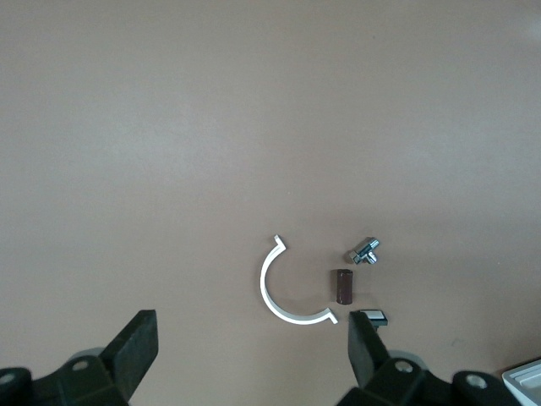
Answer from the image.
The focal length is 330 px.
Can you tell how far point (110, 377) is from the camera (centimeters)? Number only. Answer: 9.9
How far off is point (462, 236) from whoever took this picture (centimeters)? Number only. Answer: 62.3
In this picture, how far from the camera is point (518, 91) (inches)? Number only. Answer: 23.5
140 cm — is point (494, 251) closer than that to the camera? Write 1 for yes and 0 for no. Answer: 1
